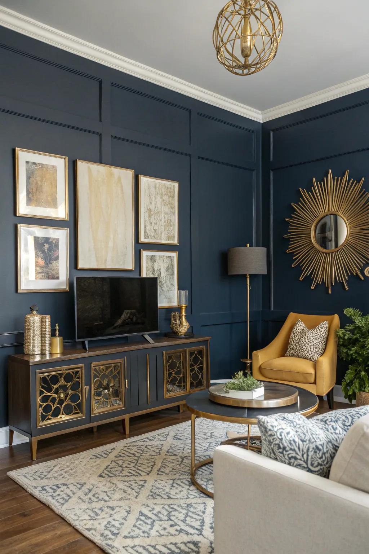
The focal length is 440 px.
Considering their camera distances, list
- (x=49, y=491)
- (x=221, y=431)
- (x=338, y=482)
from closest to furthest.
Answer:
(x=338, y=482) → (x=49, y=491) → (x=221, y=431)

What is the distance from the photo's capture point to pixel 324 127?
491cm

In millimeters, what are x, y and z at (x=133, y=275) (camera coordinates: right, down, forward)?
(-485, -12, 4227)

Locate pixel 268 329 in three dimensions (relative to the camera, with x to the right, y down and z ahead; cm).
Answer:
(104, 65, 545)

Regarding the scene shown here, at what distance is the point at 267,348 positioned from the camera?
15.2 feet

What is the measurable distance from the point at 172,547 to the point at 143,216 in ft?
9.64

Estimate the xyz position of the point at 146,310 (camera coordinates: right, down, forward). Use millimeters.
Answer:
(-350, 307, 4020)

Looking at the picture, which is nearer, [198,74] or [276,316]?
[198,74]

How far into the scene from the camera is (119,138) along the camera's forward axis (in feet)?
13.5

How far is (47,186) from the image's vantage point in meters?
3.60

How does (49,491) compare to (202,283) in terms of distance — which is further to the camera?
(202,283)

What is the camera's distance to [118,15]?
3.44 m

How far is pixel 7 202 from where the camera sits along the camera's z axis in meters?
3.39

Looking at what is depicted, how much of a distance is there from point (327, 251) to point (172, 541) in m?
3.54

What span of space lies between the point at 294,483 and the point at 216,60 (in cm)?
387

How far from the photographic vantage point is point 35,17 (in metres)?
3.44

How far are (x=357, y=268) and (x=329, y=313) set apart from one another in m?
0.58

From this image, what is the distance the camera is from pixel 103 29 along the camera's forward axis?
363 centimetres

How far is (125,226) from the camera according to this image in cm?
411

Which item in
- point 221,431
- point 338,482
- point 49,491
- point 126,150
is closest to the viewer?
point 338,482

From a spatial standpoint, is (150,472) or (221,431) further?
(221,431)

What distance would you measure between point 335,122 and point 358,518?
4.46m

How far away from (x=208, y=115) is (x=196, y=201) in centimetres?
100
